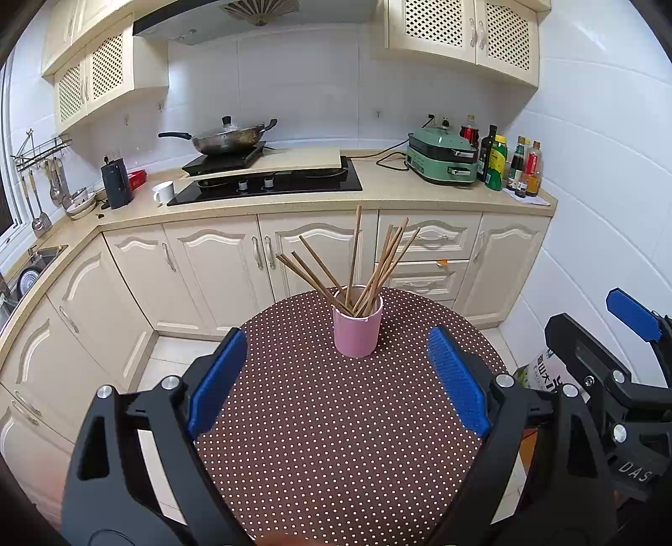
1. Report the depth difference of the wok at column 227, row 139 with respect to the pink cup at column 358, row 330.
44.9 cm
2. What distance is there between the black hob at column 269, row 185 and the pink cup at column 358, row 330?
66.6 cm
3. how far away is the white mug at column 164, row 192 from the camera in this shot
83.9 cm
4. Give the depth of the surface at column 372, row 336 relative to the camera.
41.9 cm
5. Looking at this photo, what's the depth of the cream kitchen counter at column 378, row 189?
88.4 cm
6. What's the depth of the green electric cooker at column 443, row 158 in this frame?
86.7 cm
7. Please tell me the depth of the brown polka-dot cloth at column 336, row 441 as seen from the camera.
31.6 cm
